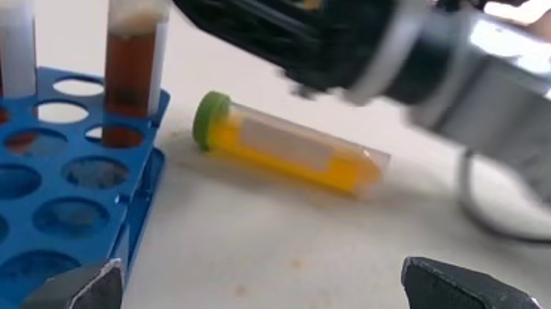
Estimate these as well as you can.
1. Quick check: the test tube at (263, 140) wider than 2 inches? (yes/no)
no
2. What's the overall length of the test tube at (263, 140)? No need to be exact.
11 centimeters
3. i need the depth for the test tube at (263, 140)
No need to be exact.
35 centimeters
